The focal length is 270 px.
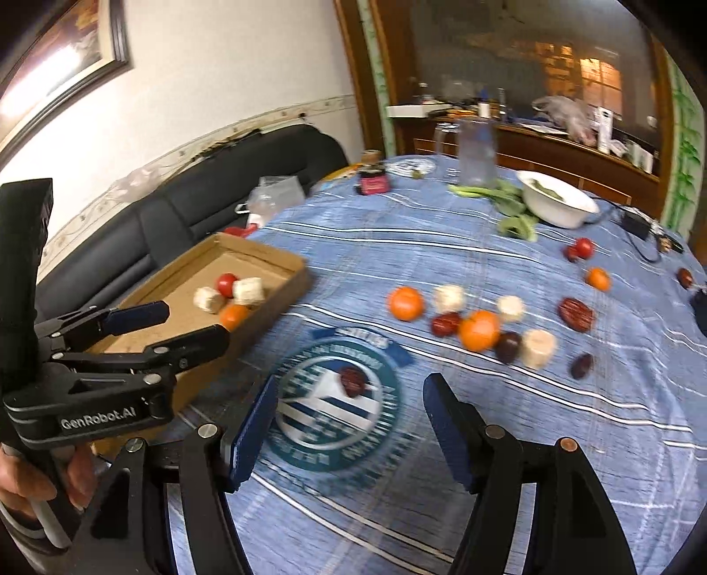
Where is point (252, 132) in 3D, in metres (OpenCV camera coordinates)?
(-0.480, -0.853, 1.088)

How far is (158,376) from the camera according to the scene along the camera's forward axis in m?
0.080

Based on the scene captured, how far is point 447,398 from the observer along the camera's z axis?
0.303 ft

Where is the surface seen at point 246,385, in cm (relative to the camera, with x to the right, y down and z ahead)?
(-9.3, 7.3, 22.4)

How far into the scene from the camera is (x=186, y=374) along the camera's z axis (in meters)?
0.200

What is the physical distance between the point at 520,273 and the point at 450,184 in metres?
0.309

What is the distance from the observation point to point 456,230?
0.337 meters

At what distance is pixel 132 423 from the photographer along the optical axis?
6.9cm

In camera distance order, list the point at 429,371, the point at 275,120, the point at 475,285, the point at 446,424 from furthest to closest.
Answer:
the point at 275,120 → the point at 475,285 → the point at 429,371 → the point at 446,424

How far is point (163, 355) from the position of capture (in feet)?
0.319

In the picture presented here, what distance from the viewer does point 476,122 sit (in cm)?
34.8

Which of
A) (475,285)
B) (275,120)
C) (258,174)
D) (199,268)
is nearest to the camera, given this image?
(475,285)

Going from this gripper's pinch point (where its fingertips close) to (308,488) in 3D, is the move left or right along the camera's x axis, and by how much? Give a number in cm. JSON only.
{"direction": "left", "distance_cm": 2.9}

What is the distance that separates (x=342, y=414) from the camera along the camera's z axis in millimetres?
195

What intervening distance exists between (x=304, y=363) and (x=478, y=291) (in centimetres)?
18.9

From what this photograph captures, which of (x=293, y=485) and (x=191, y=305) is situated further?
(x=191, y=305)

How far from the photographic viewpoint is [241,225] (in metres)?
1.052

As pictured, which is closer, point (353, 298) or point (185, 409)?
point (185, 409)

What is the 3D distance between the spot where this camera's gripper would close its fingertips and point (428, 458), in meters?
0.090

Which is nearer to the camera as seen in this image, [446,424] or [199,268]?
[446,424]

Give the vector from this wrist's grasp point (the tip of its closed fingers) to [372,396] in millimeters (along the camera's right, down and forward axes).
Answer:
(17, 34, 73)

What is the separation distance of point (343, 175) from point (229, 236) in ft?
3.214

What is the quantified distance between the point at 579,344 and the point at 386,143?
61.57 inches

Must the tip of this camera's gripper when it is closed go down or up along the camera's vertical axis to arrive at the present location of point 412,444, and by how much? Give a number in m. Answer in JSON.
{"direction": "down", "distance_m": 0.061}

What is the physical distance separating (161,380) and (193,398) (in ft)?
0.565

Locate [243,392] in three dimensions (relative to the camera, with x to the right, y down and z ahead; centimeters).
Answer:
(-9.4, 7.8, 21.9)

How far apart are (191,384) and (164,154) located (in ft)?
4.165
